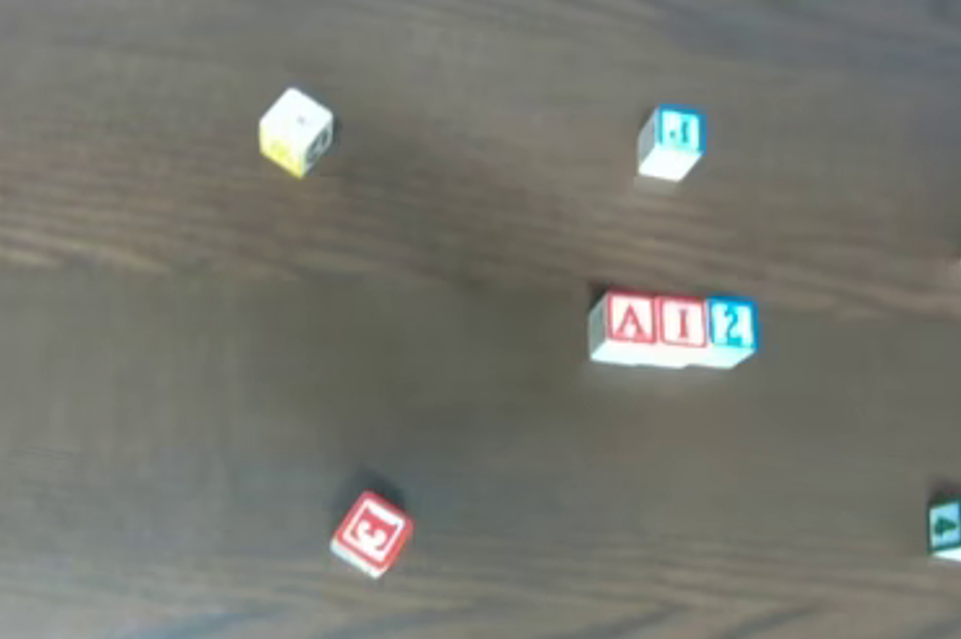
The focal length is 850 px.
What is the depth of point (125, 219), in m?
0.47
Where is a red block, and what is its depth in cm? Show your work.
Pixel: (372, 533)
Opposite edges: (353, 563), (391, 507)
Apparent size = √((391 - 353)² + (563 - 507)²) = 68 px
Real size ≈ 3.3 cm
Distance from the camera = focal length · real size / apparent size = 850 · 3.3 / 68 = 41.2 cm
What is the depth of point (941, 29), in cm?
61.5
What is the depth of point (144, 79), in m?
0.50
